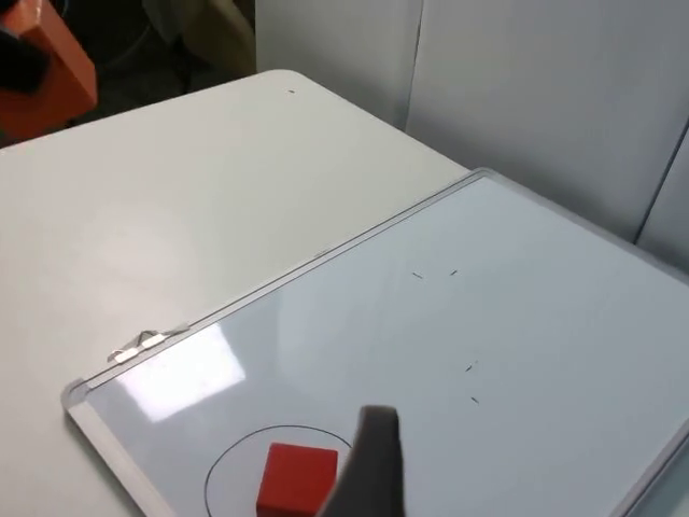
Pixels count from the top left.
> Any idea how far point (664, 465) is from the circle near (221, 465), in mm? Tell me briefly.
365 mm
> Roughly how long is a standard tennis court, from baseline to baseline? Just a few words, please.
About 23.8 metres
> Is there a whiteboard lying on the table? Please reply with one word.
Yes
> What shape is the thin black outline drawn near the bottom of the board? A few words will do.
A circle, partly hidden
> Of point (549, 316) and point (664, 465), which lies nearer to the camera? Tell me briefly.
The nearer one is point (664, 465).
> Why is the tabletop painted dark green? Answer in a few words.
It isn't green; it's off-white.
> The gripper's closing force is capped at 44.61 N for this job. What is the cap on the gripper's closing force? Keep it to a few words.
44.61 N
